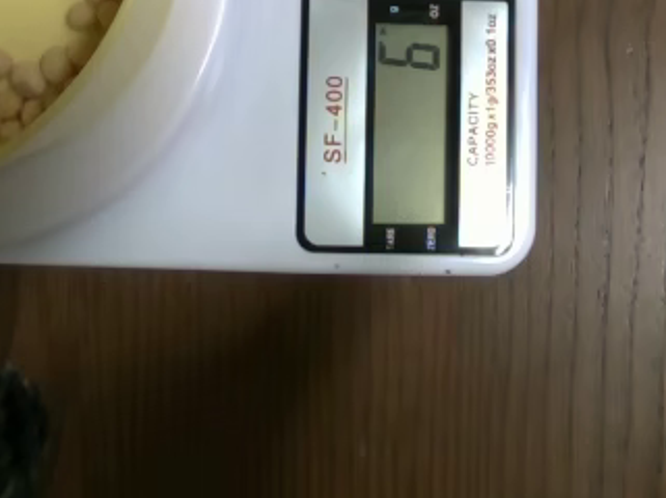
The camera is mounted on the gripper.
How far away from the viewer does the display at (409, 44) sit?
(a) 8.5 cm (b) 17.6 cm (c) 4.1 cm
(b) 17.6 cm

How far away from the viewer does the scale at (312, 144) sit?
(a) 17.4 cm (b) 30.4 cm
(a) 17.4 cm

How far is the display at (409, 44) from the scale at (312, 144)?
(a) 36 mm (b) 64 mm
(a) 36 mm

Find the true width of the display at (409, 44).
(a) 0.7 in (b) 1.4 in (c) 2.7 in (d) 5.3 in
(a) 0.7 in

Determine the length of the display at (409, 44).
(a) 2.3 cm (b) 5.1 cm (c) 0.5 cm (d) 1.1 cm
(b) 5.1 cm

